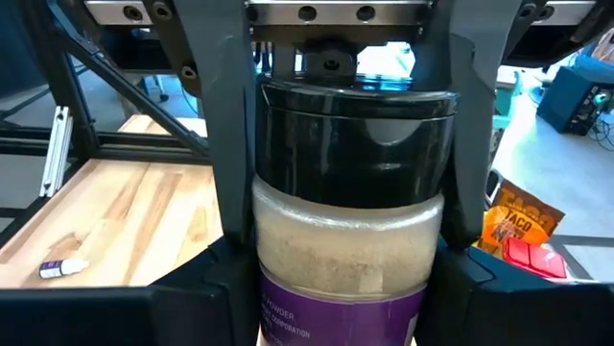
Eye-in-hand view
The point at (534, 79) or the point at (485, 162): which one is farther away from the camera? point at (534, 79)
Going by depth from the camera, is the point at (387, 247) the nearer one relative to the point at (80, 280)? yes
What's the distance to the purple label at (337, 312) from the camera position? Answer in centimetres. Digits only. 6.5
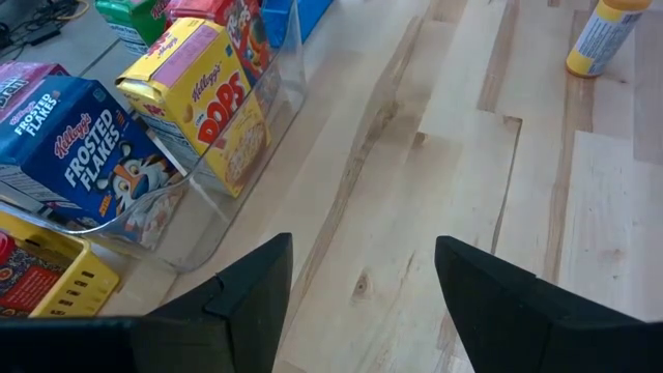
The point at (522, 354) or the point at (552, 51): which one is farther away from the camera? point at (552, 51)
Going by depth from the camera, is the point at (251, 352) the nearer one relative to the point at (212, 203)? yes
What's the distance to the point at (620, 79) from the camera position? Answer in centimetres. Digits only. 32.0
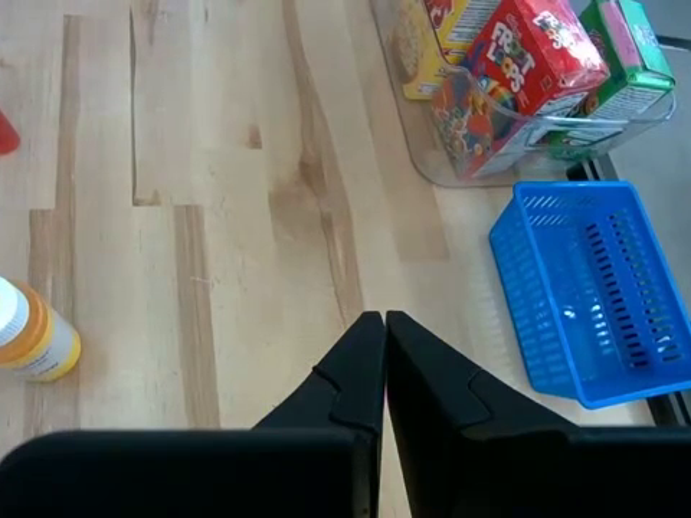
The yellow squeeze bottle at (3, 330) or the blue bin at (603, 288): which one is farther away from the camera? blue bin
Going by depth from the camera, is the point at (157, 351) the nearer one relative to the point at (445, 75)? yes
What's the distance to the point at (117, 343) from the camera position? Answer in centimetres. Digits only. 27.0
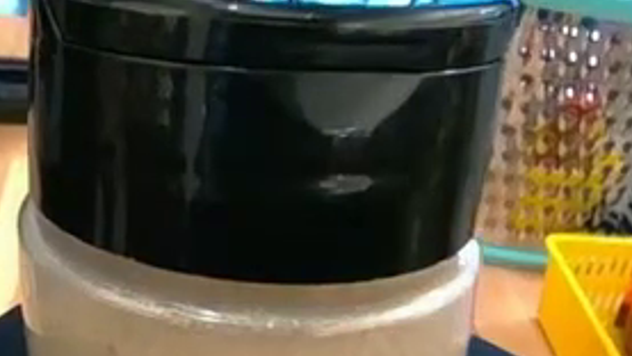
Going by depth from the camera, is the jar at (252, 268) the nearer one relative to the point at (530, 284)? yes
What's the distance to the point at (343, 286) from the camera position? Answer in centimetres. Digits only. 6.3
